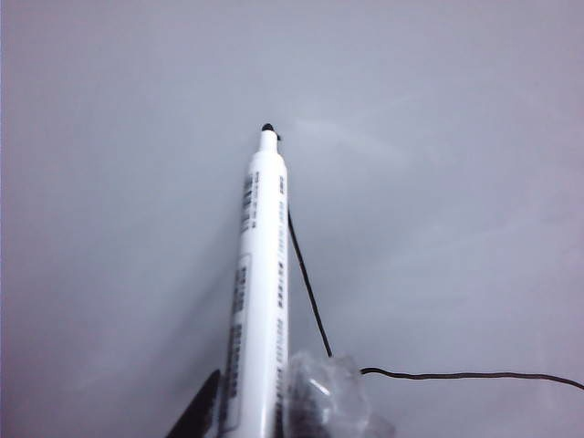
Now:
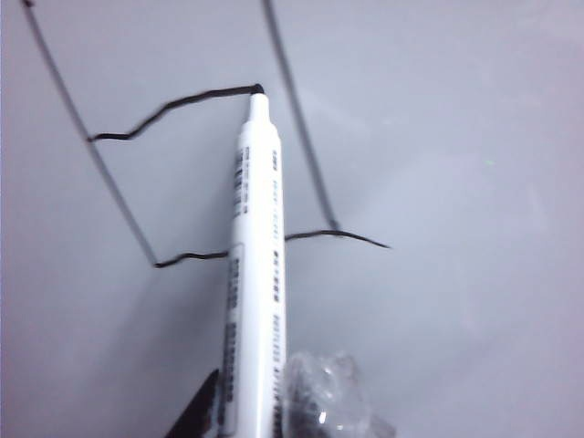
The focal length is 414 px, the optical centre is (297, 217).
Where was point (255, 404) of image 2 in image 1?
moved
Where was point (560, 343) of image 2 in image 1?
out of view
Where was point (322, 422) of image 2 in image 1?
moved
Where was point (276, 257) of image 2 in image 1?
moved
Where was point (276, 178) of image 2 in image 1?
moved
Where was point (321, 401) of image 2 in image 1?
moved
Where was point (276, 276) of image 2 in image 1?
moved
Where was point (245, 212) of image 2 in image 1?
moved
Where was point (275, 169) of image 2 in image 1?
moved
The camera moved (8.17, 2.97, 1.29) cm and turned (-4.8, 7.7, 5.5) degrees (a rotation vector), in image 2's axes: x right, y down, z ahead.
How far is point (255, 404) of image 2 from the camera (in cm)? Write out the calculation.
Same point in image 1: it moved, so can't triangulate
Depth by eye: about 8.4 cm
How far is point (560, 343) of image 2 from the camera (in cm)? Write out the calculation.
Same point in image 1: out of view, so can't triangulate
Depth by eye: about 16.5 cm
